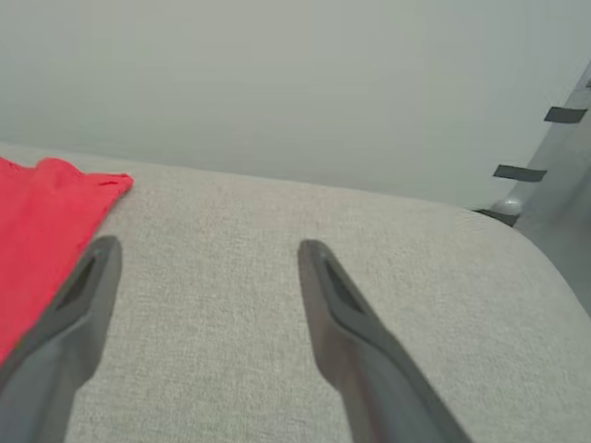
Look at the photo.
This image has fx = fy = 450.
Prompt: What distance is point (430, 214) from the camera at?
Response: 46cm

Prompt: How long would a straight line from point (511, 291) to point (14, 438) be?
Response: 40cm

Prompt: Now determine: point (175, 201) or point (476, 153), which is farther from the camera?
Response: point (476, 153)

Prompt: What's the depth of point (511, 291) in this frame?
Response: 39cm

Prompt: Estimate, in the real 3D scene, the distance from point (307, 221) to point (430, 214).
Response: 13cm

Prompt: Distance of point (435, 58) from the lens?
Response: 58cm

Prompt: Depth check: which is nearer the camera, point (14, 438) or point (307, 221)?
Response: point (14, 438)

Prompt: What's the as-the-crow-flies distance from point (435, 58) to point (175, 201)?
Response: 38cm

